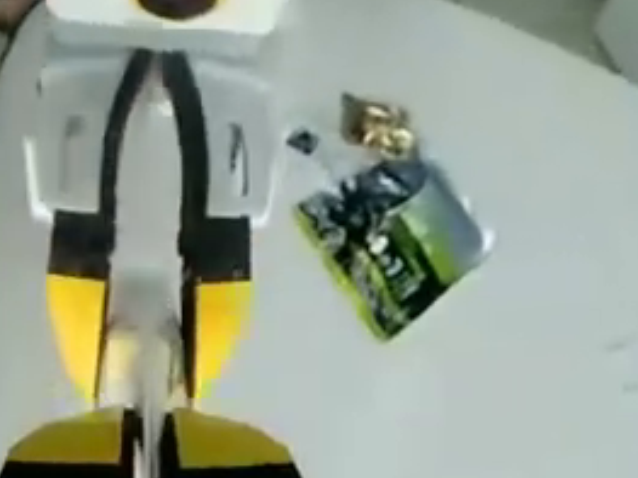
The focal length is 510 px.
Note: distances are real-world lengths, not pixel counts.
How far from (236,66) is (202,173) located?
4.2 cm

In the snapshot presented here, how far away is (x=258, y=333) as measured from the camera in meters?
0.323

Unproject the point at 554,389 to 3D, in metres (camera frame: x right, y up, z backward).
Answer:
(0.208, -0.127, -0.394)

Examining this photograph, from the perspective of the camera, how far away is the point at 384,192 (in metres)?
0.411

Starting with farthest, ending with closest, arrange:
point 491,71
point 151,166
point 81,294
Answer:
1. point 491,71
2. point 151,166
3. point 81,294

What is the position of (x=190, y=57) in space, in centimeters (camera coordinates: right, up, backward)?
(-4.5, 6.6, -17.4)

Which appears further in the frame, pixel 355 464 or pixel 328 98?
pixel 328 98

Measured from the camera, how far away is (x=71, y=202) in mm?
157

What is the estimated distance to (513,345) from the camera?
0.396 metres

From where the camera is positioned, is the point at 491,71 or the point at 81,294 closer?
the point at 81,294

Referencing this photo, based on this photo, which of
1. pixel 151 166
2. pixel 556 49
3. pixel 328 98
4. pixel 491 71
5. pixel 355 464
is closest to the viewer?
pixel 355 464

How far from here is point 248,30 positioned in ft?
0.505

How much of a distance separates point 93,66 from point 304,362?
0.746 feet

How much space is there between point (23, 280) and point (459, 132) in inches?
16.01

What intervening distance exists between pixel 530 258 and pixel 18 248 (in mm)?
419

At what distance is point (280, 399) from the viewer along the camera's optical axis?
1.014 feet

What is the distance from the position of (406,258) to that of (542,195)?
0.679 ft

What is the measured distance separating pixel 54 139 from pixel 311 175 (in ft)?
0.835

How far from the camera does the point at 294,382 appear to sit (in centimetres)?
31.7

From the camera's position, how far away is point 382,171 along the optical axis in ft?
1.381

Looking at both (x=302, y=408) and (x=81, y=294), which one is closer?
(x=81, y=294)

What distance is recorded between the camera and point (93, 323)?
0.518 ft

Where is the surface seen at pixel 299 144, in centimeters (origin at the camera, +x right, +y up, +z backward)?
(-1.4, 7.4, -40.5)
